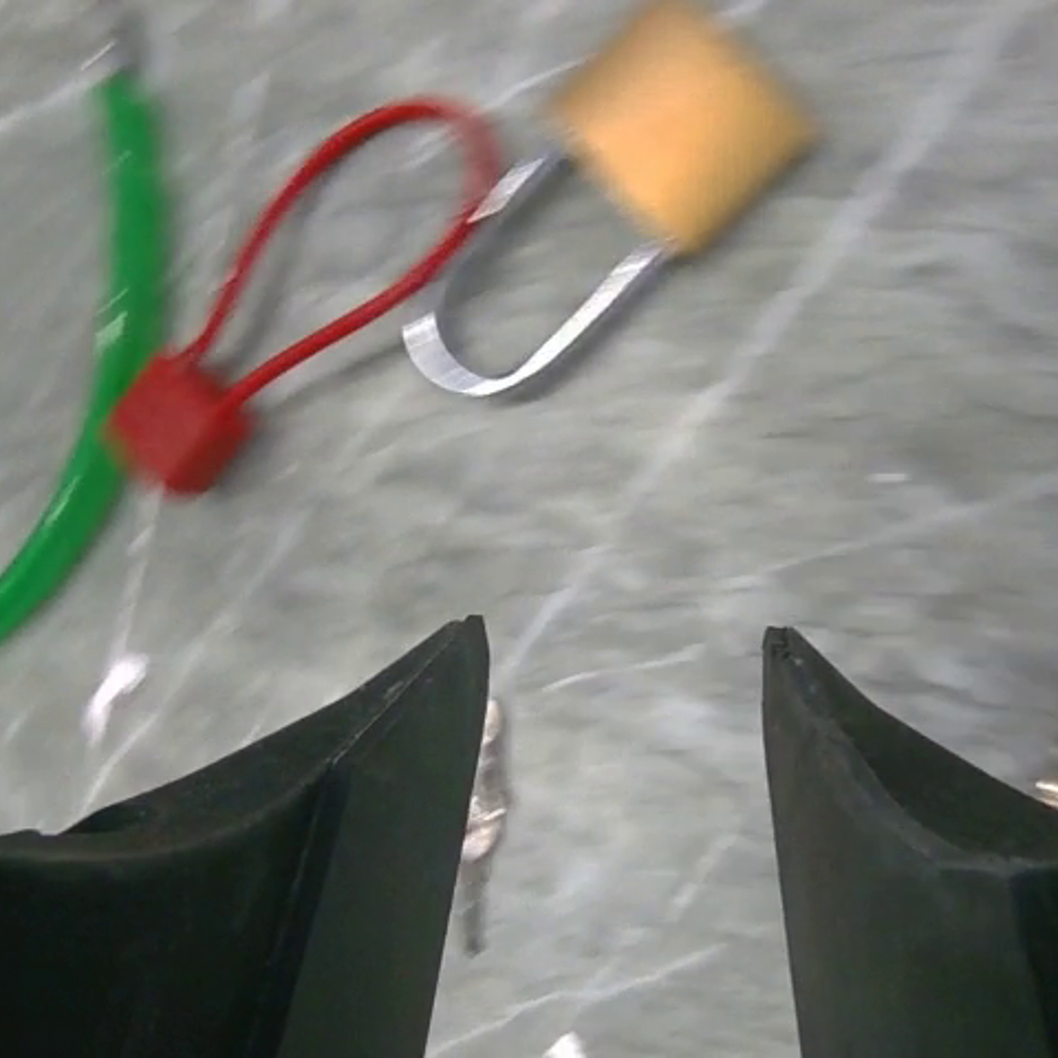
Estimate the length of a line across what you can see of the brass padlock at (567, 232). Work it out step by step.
Actual size ≈ 12.0 cm
Opposite edges: (425, 375), (748, 52)
Apparent size = √((748 − 425)² + (375 − 52)²) = 457 px
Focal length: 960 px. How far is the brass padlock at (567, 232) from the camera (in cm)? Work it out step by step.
Depth = focal length × actual size ÷ apparent size = 960 × 12.0 ÷ 457 = 25.2 cm
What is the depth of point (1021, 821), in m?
0.07
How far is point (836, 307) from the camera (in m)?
0.25
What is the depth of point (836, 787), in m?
0.09
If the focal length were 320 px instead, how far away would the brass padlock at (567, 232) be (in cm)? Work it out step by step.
Depth = focal length × actual size ÷ apparent size = 320 × 12.0 ÷ 457 = 8.4 cm
